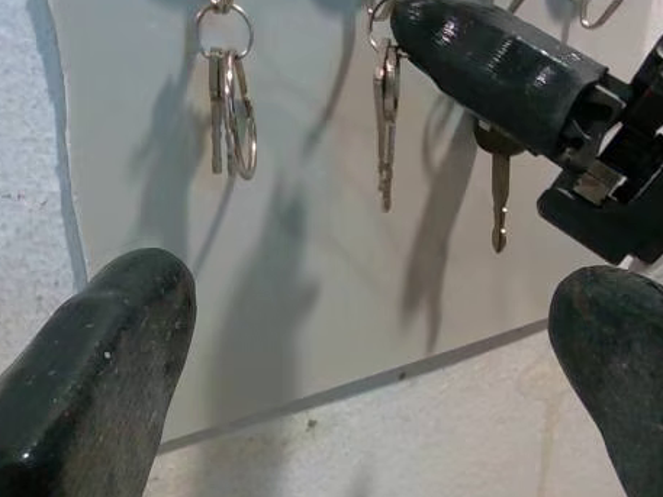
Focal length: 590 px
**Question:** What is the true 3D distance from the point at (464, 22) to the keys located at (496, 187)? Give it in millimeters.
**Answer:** That's roughly 103 millimeters.

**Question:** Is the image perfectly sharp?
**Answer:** No, it looks a little soft and grainy.

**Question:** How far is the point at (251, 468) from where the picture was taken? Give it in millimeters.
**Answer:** About 260 millimeters from the camera.

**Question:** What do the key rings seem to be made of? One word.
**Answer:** Metal

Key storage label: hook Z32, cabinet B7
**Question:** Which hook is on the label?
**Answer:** Hook Z32

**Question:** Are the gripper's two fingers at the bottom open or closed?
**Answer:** They are open, with a wide gap between them.

